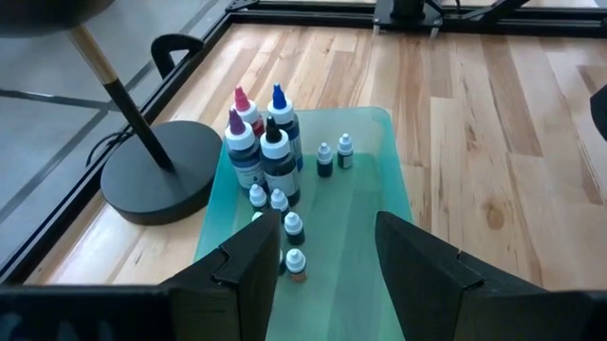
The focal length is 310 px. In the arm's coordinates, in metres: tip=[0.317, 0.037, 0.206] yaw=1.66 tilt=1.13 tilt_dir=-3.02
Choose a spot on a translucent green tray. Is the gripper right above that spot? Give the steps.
Translucent green tray: at (334, 308)
Spot straight below the gripper: below the image
Offset right in the image ≈ 0.001 m
Offset up in the image ≈ 0.048 m
Image right, in the arm's axes = (cos(yaw), sin(yaw)) = (cos(1.66), sin(1.66)) = (-0.089, 0.996)
Image up, in the arm's axes = (-sin(yaw), cos(yaw)) = (-0.996, -0.089)
Move = offset right × image right + offset up × image up = 0.001 × (-0.089, 0.996) + 0.048 × (-0.996, -0.089) = (-0.048, -0.003) m
Goal = tip + move = (0.317, 0.037) + (-0.048, -0.003) = (0.269, 0.034) m
Distance to move = √((-0.048)² + (-0.003)²) = 0.048 m
Lined up (within 0.02 m)? 0.048 ≥ 0.02, so no
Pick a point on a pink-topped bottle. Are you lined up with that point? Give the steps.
Pink-topped bottle: at (245, 107)
Spot straight below the gripper: below the image
Offset right in the image ≈ -0.079 m
Offset up in the image ≈ 0.210 m
Image right, in the arm's axes = (cos(yaw), sin(yaw)) = (cos(1.66), sin(1.66)) = (-0.089, 0.996)
Image up, in the arm's axes = (-sin(yaw), cos(yaw)) = (-0.996, -0.089)
Move = offset right × image right + offset up × image up = -0.079 × (-0.089, 0.996) + 0.210 × (-0.996, -0.089) = (-0.202, -0.097) m
Goal = tip + move = (0.317, 0.037) + (-0.202, -0.097) = (0.115, -0.060) m
Distance to move = √((-0.202)² + (-0.097)²) = 0.224 m
Lined up (within 0.02 m)? 0.224 ≥ 0.02, so no
